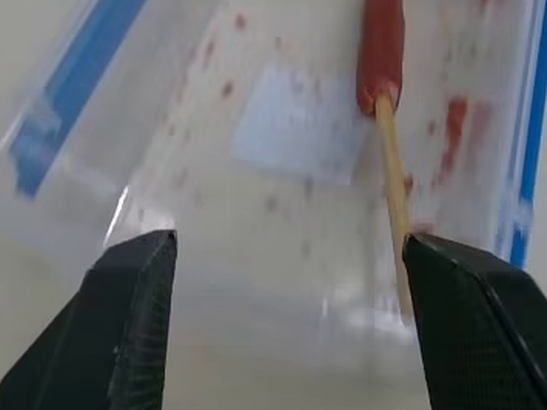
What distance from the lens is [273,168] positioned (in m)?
0.234

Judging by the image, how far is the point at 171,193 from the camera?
232mm

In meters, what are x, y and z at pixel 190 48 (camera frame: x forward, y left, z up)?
(0.266, 0.037, 0.069)

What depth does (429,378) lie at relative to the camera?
9.1 cm

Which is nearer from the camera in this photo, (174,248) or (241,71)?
(174,248)

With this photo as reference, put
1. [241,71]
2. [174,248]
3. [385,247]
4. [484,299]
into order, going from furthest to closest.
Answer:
[241,71], [385,247], [174,248], [484,299]

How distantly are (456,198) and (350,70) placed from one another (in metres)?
0.074

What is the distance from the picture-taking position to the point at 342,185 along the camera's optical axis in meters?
0.225

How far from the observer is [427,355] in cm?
9.2

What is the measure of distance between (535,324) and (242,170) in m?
0.174

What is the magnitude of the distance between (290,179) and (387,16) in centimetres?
8.4

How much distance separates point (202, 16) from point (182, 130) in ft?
0.208

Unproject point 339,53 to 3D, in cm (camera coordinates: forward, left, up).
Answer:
(25.9, -2.8, 6.5)

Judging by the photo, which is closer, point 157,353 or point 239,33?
point 157,353

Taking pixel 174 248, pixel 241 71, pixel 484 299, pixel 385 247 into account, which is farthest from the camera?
pixel 241 71

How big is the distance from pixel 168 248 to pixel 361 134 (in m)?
0.152

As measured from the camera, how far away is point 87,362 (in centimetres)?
6.4

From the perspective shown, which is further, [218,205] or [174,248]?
[218,205]

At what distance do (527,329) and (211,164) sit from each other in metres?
0.181

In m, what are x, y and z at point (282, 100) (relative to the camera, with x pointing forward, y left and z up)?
(0.250, -0.003, 0.043)

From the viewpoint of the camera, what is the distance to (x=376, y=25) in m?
0.253

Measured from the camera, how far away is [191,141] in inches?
9.61

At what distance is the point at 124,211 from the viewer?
0.228m
